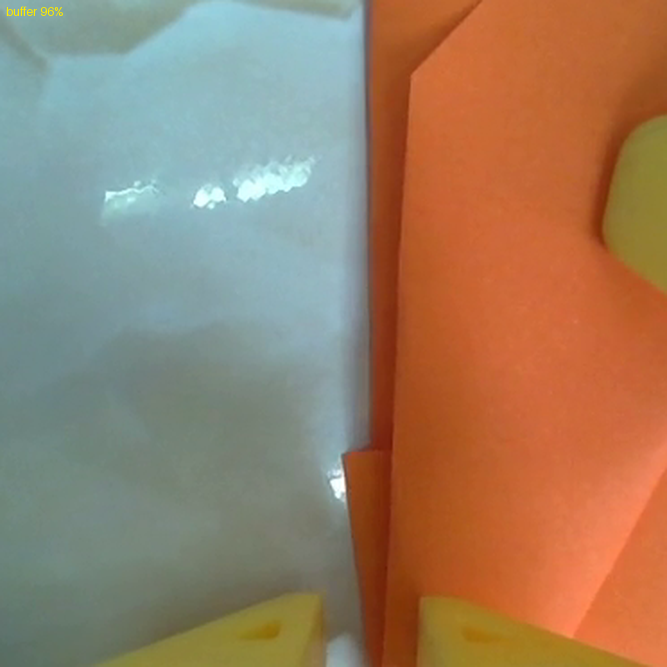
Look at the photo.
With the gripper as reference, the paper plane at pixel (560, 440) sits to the right.
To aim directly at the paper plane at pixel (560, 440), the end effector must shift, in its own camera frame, up.
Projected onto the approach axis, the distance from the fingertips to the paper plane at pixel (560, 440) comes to 0.015 metres.
